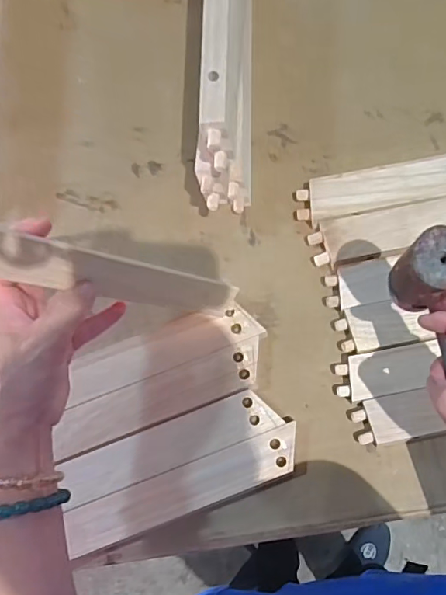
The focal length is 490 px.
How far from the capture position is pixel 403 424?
0.42 meters

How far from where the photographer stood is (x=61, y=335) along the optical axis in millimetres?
359

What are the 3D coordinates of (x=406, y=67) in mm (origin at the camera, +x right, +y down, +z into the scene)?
(203, -231, 567)

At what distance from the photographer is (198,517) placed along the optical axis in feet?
1.43

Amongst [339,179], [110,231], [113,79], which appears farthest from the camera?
[113,79]

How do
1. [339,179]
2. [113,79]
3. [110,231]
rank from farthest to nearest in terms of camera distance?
[113,79], [110,231], [339,179]

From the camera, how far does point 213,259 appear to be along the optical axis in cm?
53.7

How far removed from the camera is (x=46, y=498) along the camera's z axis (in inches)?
13.66

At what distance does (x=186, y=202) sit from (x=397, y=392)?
294 millimetres

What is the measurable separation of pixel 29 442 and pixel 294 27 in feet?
1.65

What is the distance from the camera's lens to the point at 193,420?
0.46 m

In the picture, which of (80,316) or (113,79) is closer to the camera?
(80,316)

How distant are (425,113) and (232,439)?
39.3cm

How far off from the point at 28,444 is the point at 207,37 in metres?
0.34

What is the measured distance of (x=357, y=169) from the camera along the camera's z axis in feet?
1.70

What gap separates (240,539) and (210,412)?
0.409 ft

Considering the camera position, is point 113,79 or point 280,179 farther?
point 113,79

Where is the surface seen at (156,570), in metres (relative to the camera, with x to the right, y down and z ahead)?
(-0.169, 0.693, 1.160)

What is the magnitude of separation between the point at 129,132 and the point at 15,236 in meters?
0.29

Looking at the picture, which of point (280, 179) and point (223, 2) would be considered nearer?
point (223, 2)

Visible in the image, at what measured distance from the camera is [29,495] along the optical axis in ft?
1.11

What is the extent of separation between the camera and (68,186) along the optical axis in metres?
0.60

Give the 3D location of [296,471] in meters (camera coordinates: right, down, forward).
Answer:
(0.071, 0.169, 0.442)
